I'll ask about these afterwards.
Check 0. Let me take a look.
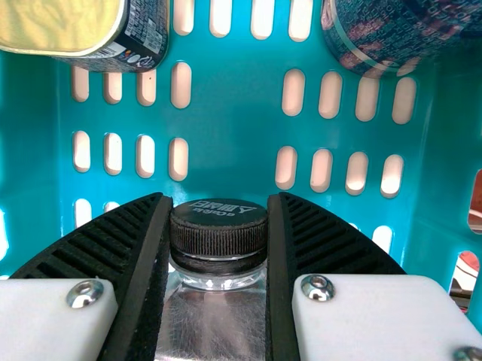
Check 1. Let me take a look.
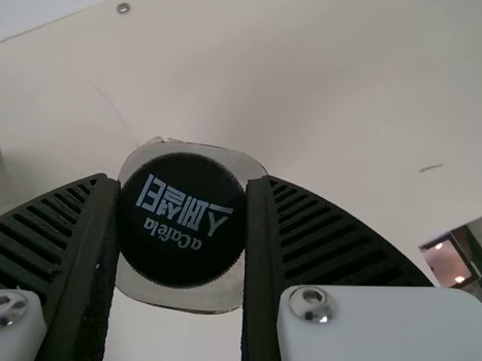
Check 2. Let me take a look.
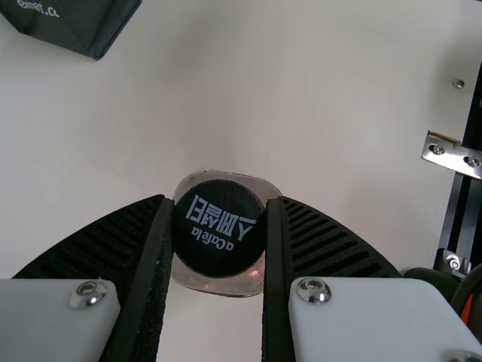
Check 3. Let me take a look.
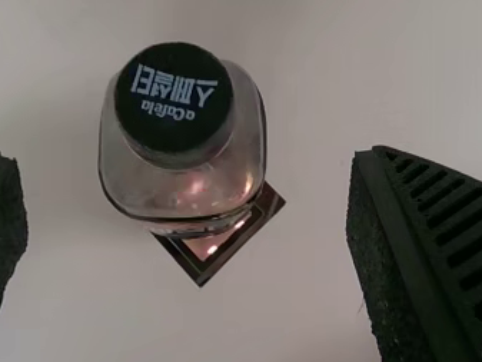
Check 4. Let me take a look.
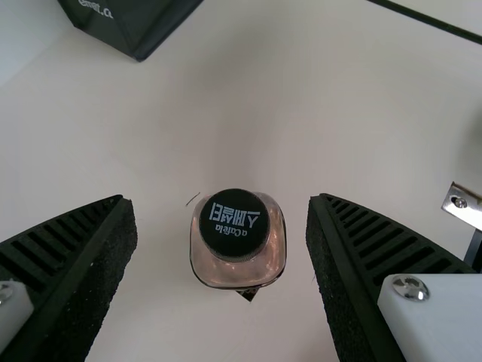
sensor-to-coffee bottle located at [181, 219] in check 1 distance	114 millimetres
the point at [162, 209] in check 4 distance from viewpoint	334 millimetres
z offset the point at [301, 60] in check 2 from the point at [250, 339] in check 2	97 millimetres
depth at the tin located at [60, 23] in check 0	94 millimetres
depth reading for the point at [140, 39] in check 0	109 millimetres
